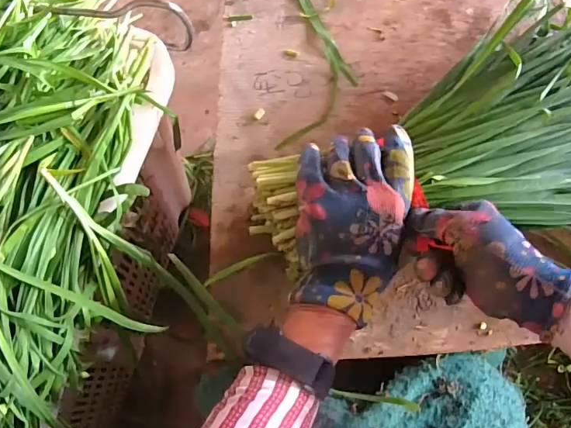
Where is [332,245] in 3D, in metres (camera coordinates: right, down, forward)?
(0.034, 0.023, 0.346)

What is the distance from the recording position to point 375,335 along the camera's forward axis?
40.1 cm

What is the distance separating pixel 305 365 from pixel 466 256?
5.09 inches

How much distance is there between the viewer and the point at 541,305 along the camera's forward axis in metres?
0.27

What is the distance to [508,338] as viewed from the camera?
395 millimetres

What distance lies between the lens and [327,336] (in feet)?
1.06

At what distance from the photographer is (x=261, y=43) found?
485mm

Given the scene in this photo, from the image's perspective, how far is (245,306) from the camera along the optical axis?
408 mm

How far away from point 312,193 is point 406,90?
0.20m

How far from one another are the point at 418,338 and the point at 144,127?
1.076ft

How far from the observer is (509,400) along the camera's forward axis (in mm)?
370

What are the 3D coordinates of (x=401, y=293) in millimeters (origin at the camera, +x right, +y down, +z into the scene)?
(102, 71, 409)

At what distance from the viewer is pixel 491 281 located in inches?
11.59

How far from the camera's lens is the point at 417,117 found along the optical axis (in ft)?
1.24

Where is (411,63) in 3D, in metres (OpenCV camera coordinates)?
(0.134, -0.161, 0.481)
